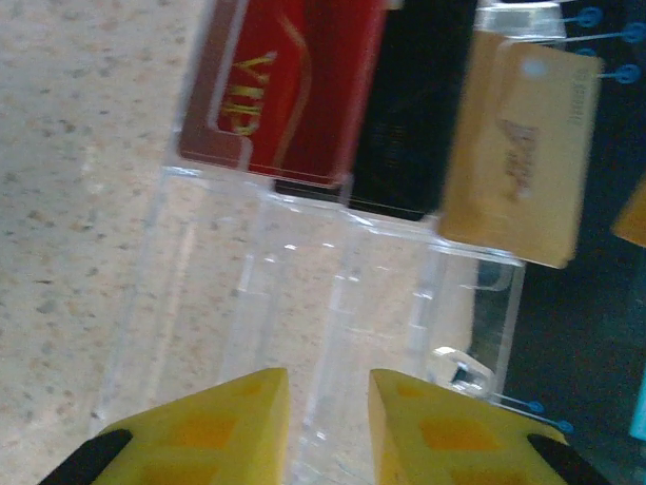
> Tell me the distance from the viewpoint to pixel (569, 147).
The camera is 0.164 m from pixel (569, 147).
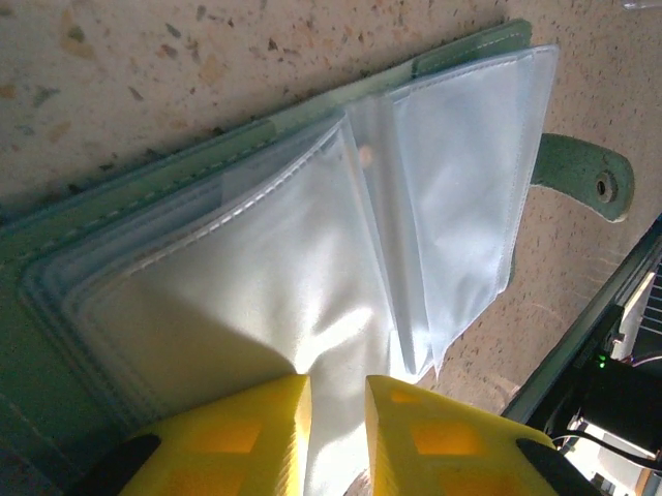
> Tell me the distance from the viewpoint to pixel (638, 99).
The camera is 0.262 m from pixel (638, 99).
